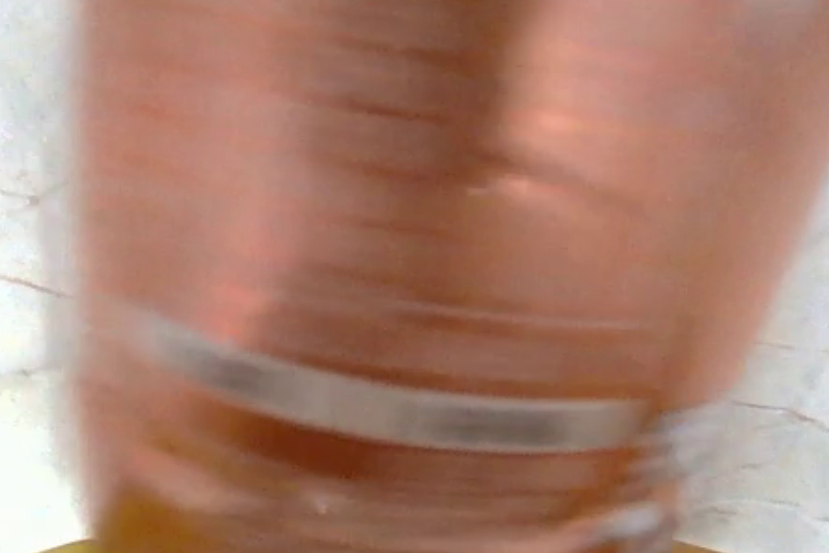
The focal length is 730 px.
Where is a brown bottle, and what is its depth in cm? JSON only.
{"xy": [461, 136], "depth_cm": 7.9}
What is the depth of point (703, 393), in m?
0.096
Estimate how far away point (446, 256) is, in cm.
8.1
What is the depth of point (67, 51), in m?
0.096
